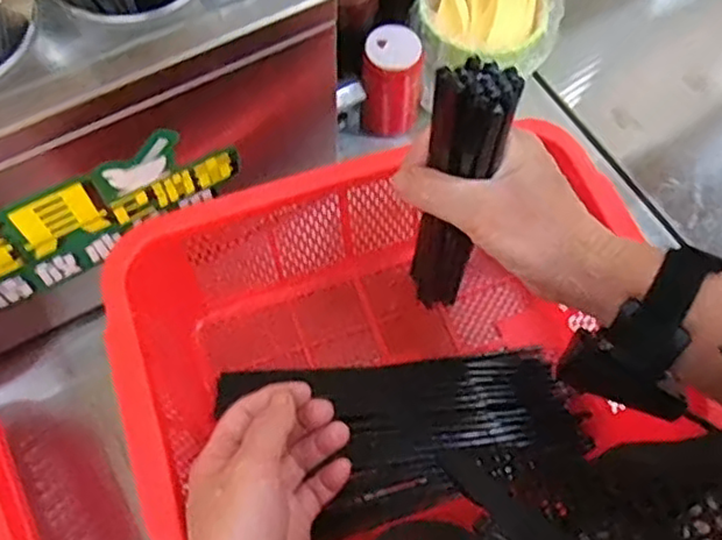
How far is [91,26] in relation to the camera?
0.391 m

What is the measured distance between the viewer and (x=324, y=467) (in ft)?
1.392

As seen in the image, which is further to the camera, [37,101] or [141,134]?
[141,134]

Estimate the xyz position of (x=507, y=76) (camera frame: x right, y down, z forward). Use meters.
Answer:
(0.070, -0.093, 0.335)

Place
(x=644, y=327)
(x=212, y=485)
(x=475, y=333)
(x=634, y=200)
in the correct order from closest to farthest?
(x=212, y=485) → (x=644, y=327) → (x=475, y=333) → (x=634, y=200)

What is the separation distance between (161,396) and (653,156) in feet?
1.513

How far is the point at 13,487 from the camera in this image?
0.387 m

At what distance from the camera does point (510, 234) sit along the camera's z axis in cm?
36.7

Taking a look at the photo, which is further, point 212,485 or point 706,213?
point 706,213

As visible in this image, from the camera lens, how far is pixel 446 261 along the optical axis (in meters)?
0.509

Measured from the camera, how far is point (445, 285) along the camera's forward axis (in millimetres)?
517

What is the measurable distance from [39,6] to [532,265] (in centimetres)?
30.6

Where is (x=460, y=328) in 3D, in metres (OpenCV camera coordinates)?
(0.077, 0.046, 0.541)

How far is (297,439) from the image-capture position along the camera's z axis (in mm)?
422

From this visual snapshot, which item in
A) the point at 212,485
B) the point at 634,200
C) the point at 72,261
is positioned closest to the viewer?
the point at 212,485

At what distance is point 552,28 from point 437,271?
0.818 ft

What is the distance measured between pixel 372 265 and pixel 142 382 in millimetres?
205

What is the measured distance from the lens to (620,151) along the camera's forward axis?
24.33 inches

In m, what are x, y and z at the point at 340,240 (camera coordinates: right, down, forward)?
(-0.016, -0.023, 0.544)

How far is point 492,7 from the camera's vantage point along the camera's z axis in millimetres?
606

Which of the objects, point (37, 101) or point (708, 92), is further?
point (708, 92)

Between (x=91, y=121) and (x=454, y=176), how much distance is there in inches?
8.33

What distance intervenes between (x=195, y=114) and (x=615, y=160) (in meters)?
0.368
